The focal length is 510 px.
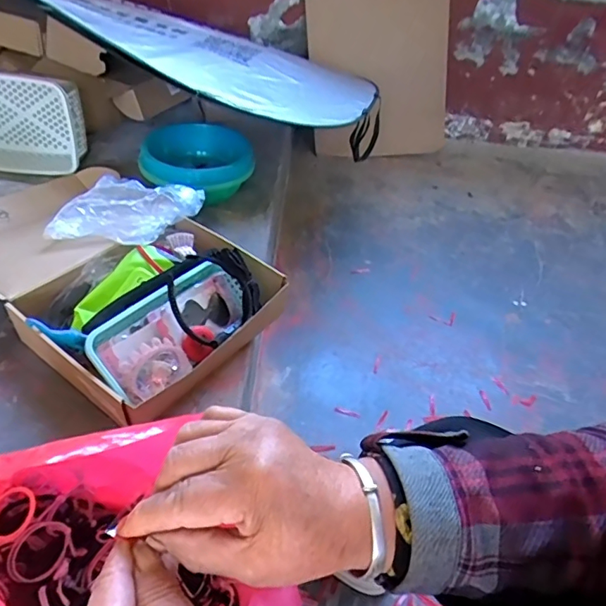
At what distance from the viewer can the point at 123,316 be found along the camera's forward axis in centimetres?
70.5

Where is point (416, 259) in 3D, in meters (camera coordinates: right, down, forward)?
(0.303, -0.116, 1.363)

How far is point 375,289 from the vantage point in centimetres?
124.6

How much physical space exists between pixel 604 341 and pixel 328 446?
725 millimetres

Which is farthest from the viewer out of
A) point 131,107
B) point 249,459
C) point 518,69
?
point 518,69

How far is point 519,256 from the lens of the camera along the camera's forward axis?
1397mm

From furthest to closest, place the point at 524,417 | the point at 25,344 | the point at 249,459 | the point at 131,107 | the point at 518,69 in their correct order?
the point at 518,69
the point at 131,107
the point at 524,417
the point at 25,344
the point at 249,459

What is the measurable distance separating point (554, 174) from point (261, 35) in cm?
114.1

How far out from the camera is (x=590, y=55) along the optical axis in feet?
5.65

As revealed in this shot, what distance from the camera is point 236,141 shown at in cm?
117.3

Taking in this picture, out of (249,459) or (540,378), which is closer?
(249,459)

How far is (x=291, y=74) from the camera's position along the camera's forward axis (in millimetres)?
1303

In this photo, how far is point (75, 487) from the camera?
0.51 metres

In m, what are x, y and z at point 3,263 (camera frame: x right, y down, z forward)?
(-0.480, -0.064, 0.815)

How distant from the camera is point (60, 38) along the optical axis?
1.29m

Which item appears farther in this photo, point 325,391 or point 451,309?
point 451,309

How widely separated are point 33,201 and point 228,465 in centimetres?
98.5

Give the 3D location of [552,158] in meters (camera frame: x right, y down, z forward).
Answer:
(0.909, -0.529, 1.855)

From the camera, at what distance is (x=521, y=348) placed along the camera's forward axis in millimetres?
1140

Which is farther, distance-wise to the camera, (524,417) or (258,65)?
(258,65)

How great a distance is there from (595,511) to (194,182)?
3.118 ft

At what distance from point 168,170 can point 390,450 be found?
902mm

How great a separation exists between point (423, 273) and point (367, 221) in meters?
0.28
